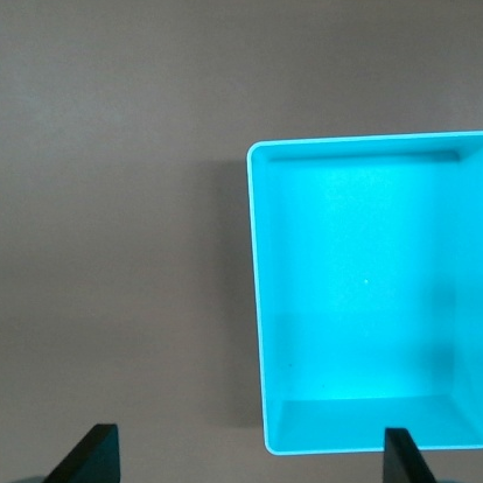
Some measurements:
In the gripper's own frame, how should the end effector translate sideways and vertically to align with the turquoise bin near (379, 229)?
Move the gripper 12.5 cm right and 6.6 cm up.
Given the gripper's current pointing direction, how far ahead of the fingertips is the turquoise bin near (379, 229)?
The turquoise bin near (379, 229) is 37.5 cm ahead.
